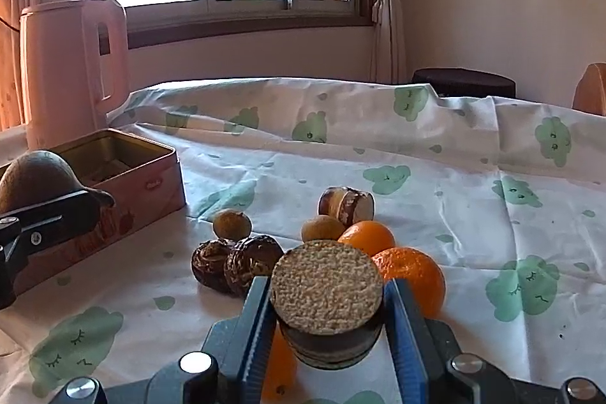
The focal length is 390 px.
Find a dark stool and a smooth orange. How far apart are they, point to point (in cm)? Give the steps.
Dark stool: at (444, 80), depth ≈ 194.4 cm
Smooth orange: at (402, 261), depth ≈ 19.3 cm
Difference in the image plane ≈ 83.5 cm
Depth difference = 194.4 − 19.3 = 175.1 cm
Straight-line distance = √(difference in the image plane² + depth difference²) = √(83.5² + 175.1²) = 194.0 cm
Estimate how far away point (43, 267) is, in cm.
21.4
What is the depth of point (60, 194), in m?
0.141
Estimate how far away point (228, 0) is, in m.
1.523
